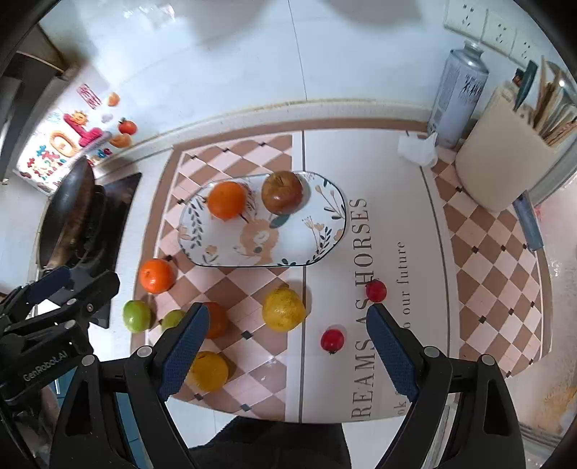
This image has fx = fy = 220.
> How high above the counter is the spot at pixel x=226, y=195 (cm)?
5.6 cm
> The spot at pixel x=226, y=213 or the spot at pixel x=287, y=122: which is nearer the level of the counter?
The spot at pixel x=287, y=122
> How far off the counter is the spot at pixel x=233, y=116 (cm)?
4.2 cm
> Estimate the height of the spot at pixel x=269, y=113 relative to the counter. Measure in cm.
3.2 cm
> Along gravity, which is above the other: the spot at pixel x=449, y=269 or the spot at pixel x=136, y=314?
The spot at pixel x=136, y=314
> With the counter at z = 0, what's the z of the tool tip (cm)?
19.0 cm
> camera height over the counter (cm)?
32.2 cm
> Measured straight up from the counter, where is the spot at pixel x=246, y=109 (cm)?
4.6 cm
